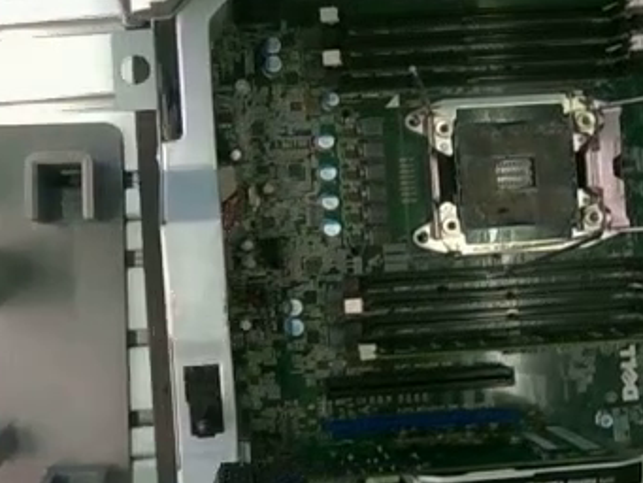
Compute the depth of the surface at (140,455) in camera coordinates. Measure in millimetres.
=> 367mm.
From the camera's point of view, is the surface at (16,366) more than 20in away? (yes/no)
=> No.
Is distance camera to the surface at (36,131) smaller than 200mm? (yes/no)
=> No.
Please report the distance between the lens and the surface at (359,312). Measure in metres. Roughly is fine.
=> 0.35m.
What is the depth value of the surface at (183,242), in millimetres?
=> 203mm.
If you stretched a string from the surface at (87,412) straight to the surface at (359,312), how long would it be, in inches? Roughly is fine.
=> 6in.
